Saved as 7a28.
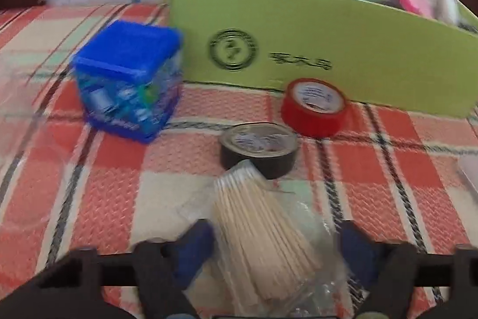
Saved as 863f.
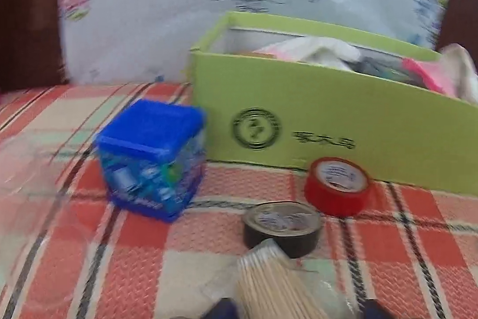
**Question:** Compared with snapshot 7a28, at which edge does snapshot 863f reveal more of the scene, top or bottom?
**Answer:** top

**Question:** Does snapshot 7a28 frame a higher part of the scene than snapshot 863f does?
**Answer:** no

